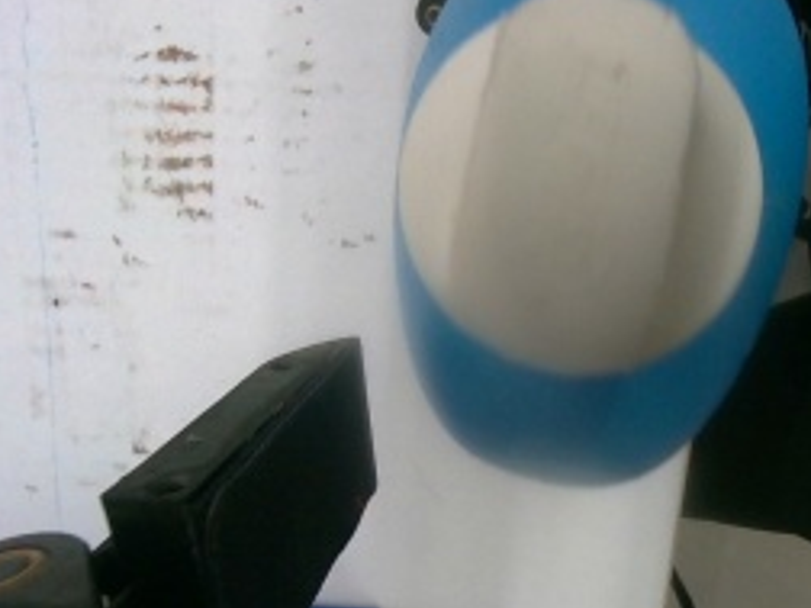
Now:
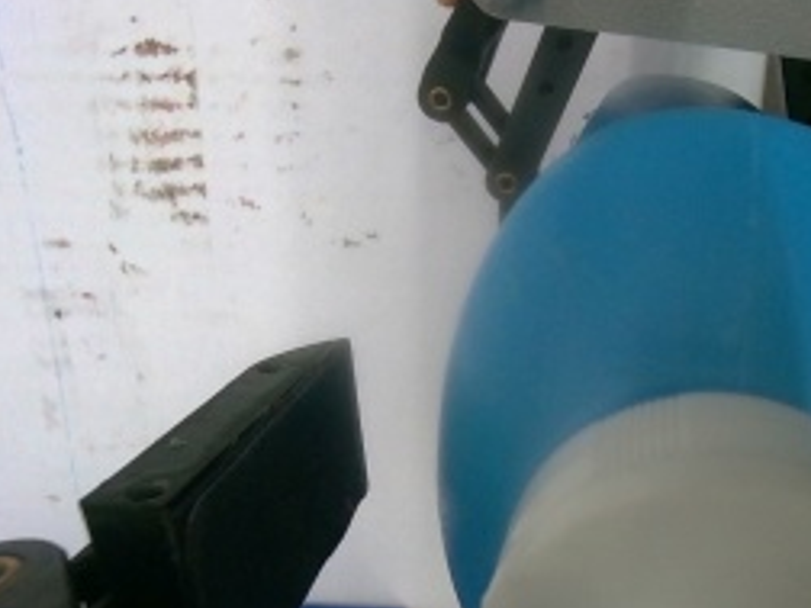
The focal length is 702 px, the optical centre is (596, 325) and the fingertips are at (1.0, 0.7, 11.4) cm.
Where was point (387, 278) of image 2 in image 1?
[382, 278]
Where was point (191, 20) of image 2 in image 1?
[213, 31]
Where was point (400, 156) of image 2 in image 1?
[399, 164]
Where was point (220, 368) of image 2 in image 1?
[213, 361]
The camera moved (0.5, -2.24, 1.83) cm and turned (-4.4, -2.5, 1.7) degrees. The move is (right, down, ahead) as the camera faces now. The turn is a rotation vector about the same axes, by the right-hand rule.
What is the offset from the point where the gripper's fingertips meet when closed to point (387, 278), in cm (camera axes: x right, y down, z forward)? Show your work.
Match in image 1: (382, 278)
Lens distortion: small
With the camera's turn undone = (382, 278) rotated by (4.4, 2.5, -1.7) degrees = (411, 230)
Shift in y = 230 - 278 = -48 px
Pixels from centre = 230 - 325 = -95 px
Depth = (focal length * move down - pixels from centre * move ahead) / shift = (702 * (-2.24) - (-95) * 1.83) / (-48) = (-1572.48 - (-173.85)) / (-48) = -1398.63 / (-48) = 29.1 cm
Right of the camera = (x - centre x) * depth / focal length = (387 - 596) * 29.1 / 702 = -8.7 cm
Down from the camera = (y - centre y) * depth / focal length = (278 - 325) * 29.1 / 702 = -1.9 cm
Offset = (right, down, depth) - fingertips = (-8.7, -1.9, 29.1) - (1.0, 0.7, 11.4) = (-9.7, -2.6, 17.7) cm
Would closing now pinch that exact spot? no
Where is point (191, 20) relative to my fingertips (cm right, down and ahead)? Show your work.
Match in image 1: (213, 31)
Lens distortion: small
With the camera's turn undone = (213, 31) rotated by (4.4, 2.5, -1.7) degrees = (230, -15)
Shift in x = 230 - 191 = 39 px
Pixels from centre = 230 - 596 = -366 px
Depth = (focal length * move right - pixels from centre * move ahead) / shift = (702 * 0.5 - (-366) * 1.83) / 39 = (351 - (-669.78)) / 39 = 1020.78 / 39 = 26.2 cm
Right of the camera: about -15.3 cm
Down from the camera: about -11.5 cm
Offset = (right, down, depth) - fingertips = (-15.3, -11.5, 26.2) - (1.0, 0.7, 11.4) = (-16.3, -12.2, 14.8) cm
Would closing now pinch that exact spot? no
